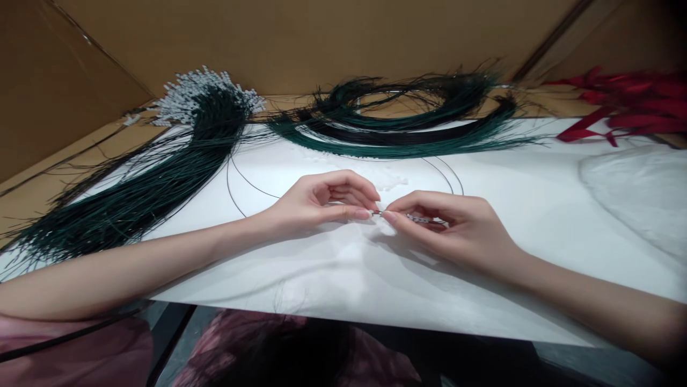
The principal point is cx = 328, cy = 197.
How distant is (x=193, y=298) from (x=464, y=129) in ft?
1.672

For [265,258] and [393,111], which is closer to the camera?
[265,258]

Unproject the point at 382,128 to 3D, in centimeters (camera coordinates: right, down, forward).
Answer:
(10.1, -17.2, 31.7)

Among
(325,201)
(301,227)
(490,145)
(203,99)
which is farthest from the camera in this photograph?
(203,99)

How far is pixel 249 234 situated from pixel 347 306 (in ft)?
0.407

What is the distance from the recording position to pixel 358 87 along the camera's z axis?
0.407 meters

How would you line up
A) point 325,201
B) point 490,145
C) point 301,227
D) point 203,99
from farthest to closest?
point 203,99, point 490,145, point 325,201, point 301,227

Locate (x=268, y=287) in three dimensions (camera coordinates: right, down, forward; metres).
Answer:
(-0.059, 0.119, 0.167)

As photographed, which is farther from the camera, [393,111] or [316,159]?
[393,111]

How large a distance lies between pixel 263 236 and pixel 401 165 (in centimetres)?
22.7

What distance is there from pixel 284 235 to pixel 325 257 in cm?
5.7

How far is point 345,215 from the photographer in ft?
0.554

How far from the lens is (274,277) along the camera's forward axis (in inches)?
6.76

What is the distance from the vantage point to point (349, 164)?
0.879ft

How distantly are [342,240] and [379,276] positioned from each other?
0.058 meters

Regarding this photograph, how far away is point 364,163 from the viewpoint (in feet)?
0.868

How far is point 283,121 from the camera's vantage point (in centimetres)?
35.9

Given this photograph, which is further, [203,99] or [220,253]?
[203,99]

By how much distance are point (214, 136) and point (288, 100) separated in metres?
0.248

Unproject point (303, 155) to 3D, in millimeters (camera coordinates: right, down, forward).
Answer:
(-44, -96, 294)

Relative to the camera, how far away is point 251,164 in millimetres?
290

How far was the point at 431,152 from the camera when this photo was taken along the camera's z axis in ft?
0.878

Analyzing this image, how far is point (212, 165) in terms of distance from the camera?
28.2cm
